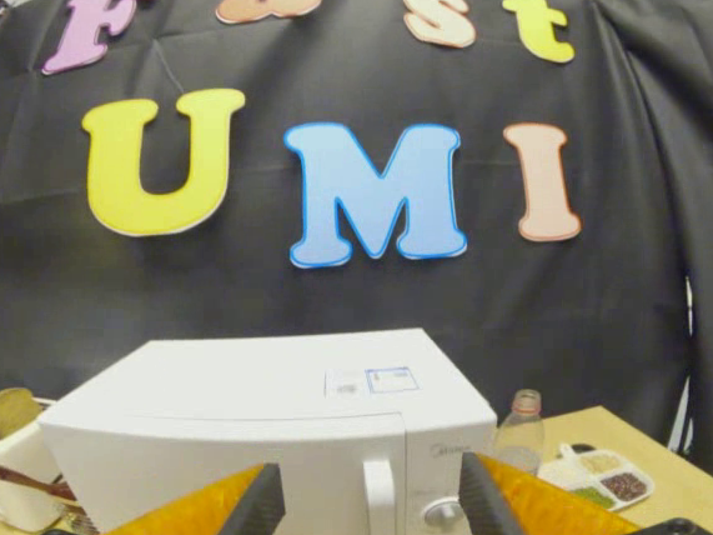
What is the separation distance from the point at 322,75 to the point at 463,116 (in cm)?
35.3

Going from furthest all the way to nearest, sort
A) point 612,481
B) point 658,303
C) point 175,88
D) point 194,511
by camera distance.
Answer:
point 658,303 → point 175,88 → point 612,481 → point 194,511

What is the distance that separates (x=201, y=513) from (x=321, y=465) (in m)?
0.244

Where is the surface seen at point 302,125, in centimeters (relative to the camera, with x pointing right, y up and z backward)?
(-11.8, 35.2, -81.7)

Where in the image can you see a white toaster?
(9, 449)

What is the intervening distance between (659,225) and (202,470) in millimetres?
1195

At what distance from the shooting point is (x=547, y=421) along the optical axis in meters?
0.725

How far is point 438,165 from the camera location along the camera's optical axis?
0.866 meters

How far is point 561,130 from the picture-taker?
0.919 m

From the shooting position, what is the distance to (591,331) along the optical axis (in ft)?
3.035

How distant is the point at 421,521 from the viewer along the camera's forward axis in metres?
0.326

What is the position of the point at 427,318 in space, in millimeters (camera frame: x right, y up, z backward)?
(158, -127, -866)

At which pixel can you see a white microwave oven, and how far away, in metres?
(276, 454), 0.313 metres

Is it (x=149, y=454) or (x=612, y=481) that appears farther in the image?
(x=612, y=481)

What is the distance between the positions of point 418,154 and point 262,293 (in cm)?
48.5

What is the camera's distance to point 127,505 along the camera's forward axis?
0.302 meters

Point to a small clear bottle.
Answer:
(522, 429)

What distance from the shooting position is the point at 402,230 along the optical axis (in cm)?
86.6

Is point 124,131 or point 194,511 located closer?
point 194,511

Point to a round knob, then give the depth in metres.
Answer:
(443, 513), 0.320 metres

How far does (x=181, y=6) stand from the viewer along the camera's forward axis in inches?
30.53

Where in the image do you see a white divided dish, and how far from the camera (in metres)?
[598, 479], 0.479 metres
